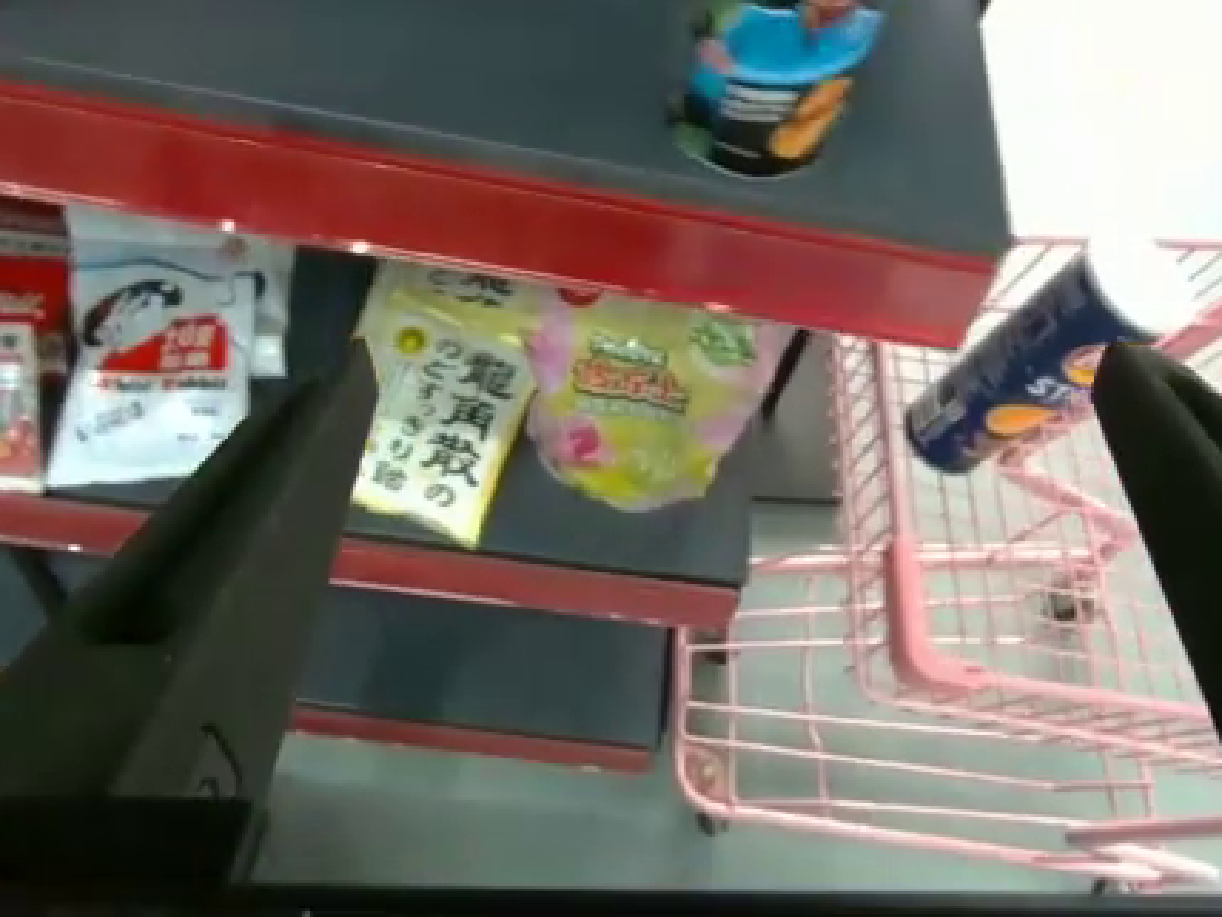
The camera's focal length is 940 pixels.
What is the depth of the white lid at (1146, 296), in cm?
52.5
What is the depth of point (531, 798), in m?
1.08
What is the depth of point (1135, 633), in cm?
129.5
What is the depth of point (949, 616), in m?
1.29
